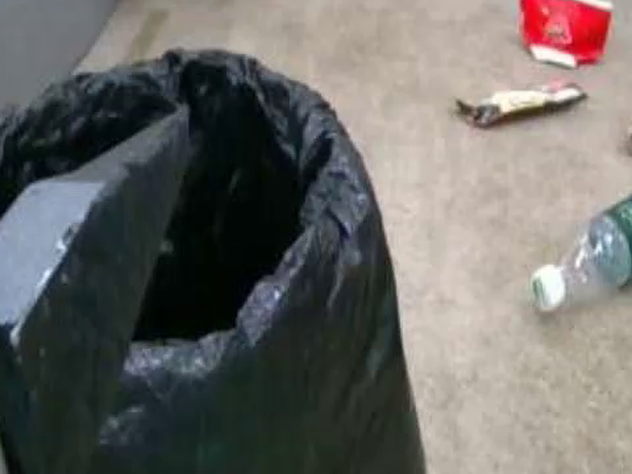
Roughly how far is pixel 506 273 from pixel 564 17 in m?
0.47

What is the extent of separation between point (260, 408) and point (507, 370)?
0.41 m

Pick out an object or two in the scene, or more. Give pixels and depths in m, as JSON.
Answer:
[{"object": "bin", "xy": [304, 360], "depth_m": 0.266}]

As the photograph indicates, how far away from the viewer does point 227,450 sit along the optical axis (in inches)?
10.04

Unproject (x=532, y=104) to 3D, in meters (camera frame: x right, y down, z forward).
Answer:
(0.314, -0.143, 0.894)

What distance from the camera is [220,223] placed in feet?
1.51

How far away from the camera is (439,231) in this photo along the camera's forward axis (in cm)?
76.1

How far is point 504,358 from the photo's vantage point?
61.9 centimetres

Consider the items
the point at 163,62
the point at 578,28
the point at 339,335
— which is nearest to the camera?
the point at 339,335

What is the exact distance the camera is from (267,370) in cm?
25.4

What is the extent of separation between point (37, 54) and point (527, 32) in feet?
2.67

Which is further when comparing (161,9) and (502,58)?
(161,9)

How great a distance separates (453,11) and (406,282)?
2.090ft

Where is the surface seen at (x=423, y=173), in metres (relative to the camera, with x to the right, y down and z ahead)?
(0.144, -0.064, 0.841)

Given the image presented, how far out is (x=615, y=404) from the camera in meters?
0.56

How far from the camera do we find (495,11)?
118.4 centimetres

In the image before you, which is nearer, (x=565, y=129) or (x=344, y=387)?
(x=344, y=387)

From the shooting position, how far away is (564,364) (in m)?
0.60
